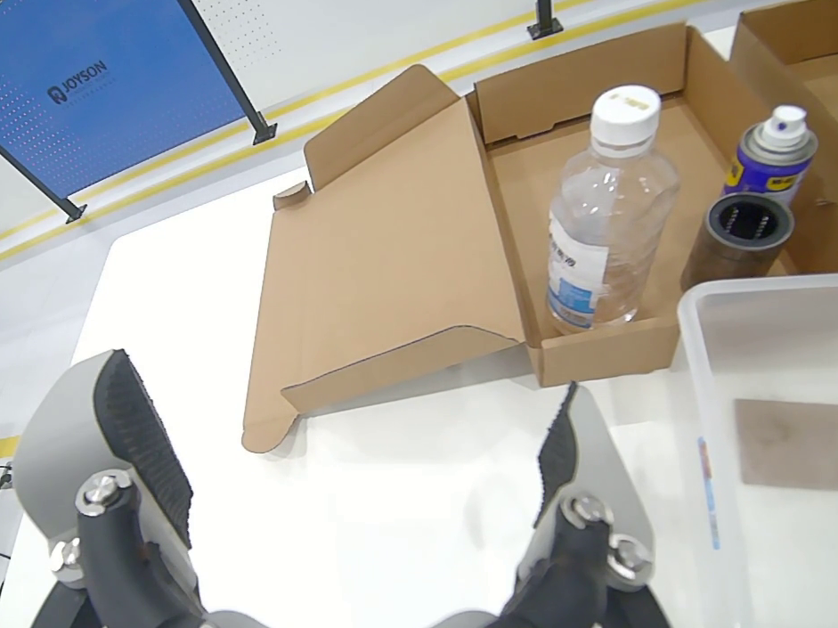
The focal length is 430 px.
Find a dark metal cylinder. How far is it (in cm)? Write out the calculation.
Position in the image: (744, 232)
Edges: (699, 229), (771, 266)
Span in pixels = √((771 - 699)² + (266 - 229)²) = 81 px
Physical span ≈ 4.9 cm
Depth = focal length × physical span / span in pixels = 430 × 4.9 / 81 = 26.0 cm
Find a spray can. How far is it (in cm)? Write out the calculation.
Position in the image: (775, 150)
Edges: (761, 192), (792, 105)
Span in pixels = √((792 - 761)² + (192 - 105)²) = 92 px
Physical span ≈ 5.3 cm
Depth = focal length × physical span / span in pixels = 430 × 5.3 / 92 = 24.8 cm
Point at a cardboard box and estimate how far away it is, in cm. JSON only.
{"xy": [411, 265], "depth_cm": 38.0}
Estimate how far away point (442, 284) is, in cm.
35.0
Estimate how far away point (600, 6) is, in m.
1.872
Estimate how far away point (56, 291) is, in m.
2.257
